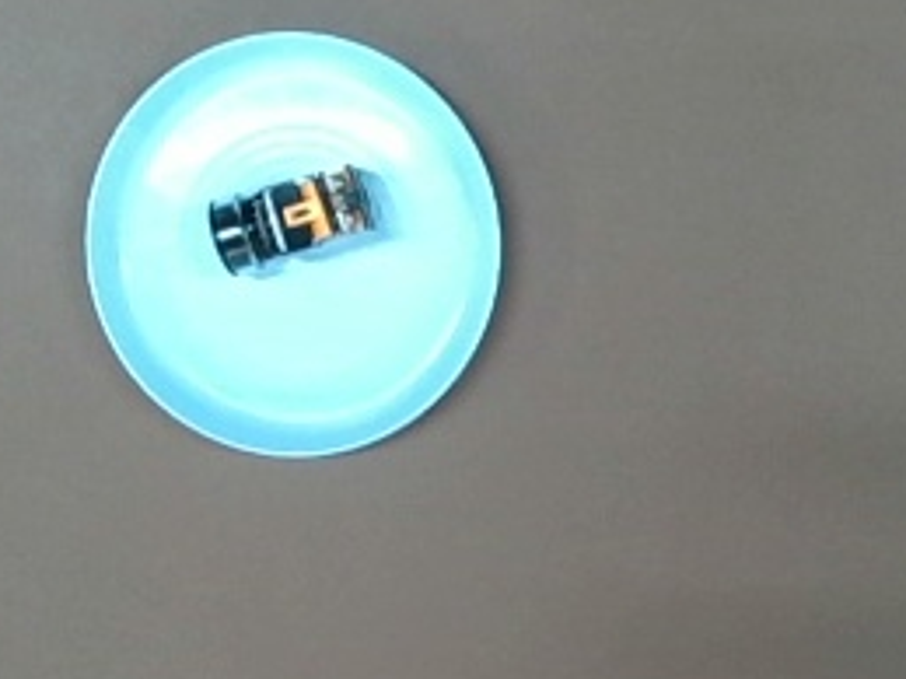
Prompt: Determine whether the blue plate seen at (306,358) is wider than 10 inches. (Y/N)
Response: N

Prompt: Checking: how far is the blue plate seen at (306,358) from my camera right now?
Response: Approx. 24.5 inches

